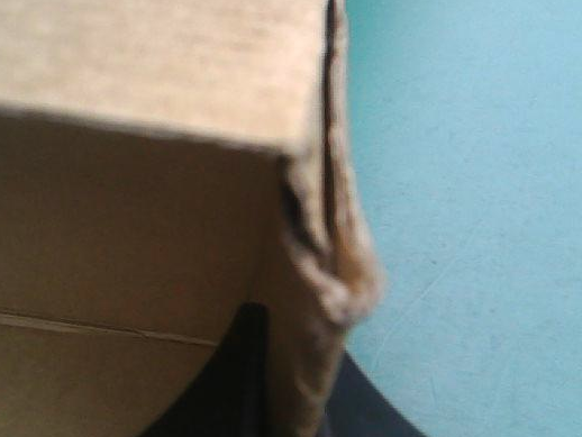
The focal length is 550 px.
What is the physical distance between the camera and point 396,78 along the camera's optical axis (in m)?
0.29

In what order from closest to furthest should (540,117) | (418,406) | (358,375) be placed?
(358,375) < (418,406) < (540,117)

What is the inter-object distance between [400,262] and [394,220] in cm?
2.0

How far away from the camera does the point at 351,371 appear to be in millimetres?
91

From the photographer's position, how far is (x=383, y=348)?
23.3 cm

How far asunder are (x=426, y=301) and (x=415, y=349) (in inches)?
0.85

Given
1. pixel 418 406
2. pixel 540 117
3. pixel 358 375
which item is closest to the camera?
pixel 358 375

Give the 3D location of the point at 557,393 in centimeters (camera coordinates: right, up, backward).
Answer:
(10.4, -6.8, -22.4)

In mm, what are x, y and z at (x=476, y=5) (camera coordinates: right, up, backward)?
(104, 120, -312)

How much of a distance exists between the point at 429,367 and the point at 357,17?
19.3cm

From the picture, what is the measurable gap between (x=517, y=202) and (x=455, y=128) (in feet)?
0.15

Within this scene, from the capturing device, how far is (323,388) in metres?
0.09

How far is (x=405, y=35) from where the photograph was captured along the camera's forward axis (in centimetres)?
30.5

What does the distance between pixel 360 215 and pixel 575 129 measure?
11.7 centimetres

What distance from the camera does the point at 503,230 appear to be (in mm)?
253

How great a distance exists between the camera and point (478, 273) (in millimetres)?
245

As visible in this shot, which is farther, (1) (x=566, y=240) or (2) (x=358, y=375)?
(1) (x=566, y=240)

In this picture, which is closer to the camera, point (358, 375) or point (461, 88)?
point (358, 375)

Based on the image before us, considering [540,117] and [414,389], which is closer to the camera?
[414,389]

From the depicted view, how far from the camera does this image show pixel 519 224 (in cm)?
25.4

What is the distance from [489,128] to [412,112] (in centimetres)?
3.7

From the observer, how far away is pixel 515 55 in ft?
0.97

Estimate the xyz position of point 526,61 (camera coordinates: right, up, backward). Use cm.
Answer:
(12.3, 8.2, -29.4)
